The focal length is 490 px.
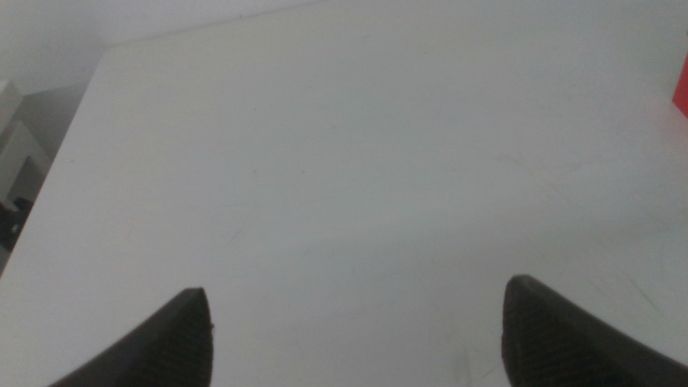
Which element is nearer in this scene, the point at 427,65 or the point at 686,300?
the point at 686,300

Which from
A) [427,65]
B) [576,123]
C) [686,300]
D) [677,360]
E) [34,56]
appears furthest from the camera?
[34,56]

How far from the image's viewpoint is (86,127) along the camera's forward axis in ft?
1.518

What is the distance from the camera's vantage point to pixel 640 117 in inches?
13.35

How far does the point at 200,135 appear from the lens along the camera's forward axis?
0.419 m

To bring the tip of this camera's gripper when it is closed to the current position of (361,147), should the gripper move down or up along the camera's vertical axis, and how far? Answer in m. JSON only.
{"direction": "up", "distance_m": 0.066}

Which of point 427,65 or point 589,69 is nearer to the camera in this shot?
point 589,69

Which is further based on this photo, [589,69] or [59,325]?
[589,69]

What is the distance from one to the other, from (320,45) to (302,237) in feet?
0.880

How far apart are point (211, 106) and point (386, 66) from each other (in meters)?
0.167

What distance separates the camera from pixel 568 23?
0.457m

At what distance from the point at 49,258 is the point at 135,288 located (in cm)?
8.2

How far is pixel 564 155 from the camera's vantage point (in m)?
0.325

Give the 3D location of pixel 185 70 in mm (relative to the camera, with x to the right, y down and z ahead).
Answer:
(-167, -131, 518)

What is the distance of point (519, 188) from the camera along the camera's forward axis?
31.0 cm

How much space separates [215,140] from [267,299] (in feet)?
0.590

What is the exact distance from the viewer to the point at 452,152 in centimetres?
34.7

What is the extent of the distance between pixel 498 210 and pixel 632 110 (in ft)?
0.454

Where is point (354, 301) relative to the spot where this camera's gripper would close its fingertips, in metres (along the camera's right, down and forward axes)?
(0.002, 0.028, 0.149)

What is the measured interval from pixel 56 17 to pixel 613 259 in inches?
23.69

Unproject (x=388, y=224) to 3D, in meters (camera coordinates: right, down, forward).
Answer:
(0.028, 0.019, 0.307)

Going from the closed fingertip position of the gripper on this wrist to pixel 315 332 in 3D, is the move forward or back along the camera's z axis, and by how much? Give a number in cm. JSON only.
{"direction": "forward", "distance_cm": 14.0}

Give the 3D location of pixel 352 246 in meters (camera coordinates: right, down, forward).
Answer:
(0.005, 0.033, 0.298)

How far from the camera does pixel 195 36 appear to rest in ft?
1.912

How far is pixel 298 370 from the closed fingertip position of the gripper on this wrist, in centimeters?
14.1

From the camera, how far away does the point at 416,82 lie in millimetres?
425

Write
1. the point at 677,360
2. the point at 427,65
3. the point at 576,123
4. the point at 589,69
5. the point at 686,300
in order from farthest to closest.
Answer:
the point at 427,65 → the point at 589,69 → the point at 576,123 → the point at 686,300 → the point at 677,360
